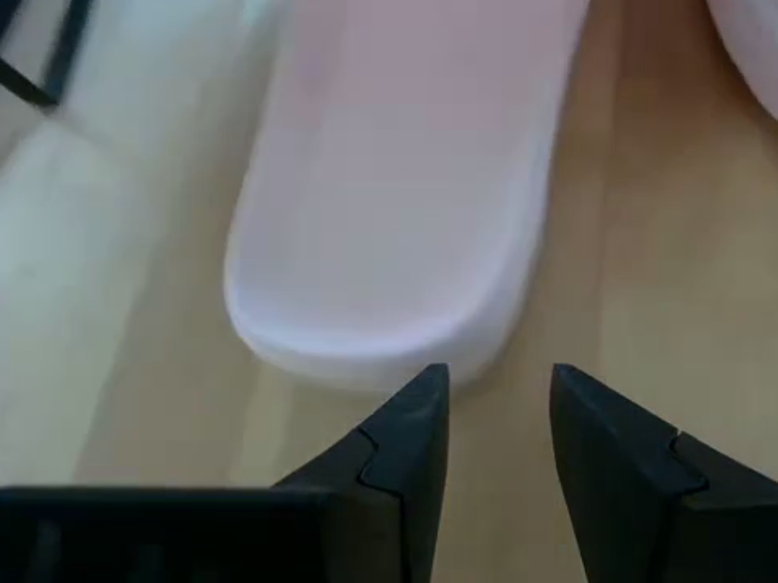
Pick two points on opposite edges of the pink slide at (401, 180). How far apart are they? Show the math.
Actual size ≈ 9.5 cm
Endpoints: (254, 151), (545, 210)
Size in pixels = √((545 − 254)² + (210 − 151)²) = 297 px
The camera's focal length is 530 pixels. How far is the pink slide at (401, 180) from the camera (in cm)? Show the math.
Distance = focal length × actual size ÷ size in pixels = 530 × 9.5 ÷ 297 = 17.0 cm
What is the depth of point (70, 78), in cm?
20.6
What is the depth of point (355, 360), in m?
0.138
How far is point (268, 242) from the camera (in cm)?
15.8
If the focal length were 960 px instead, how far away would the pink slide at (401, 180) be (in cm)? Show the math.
Distance = focal length × actual size ÷ size in pixels = 960 × 9.5 ÷ 297 = 30.7 cm
